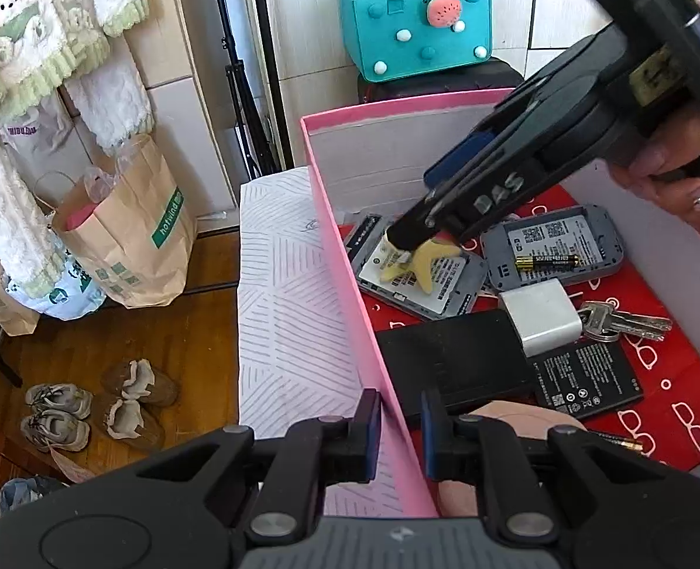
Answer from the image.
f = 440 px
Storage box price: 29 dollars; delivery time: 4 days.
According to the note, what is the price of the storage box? The storage box costs 29 dollars.
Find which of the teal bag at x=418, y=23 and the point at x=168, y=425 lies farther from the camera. The point at x=168, y=425
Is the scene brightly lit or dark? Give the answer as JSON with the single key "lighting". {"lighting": "bright"}
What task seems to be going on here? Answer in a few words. Handling small items in a box with grippers
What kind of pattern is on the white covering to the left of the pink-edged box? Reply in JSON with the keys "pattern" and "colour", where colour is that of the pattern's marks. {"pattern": "groups of parallel lines at different angles", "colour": "grey"}
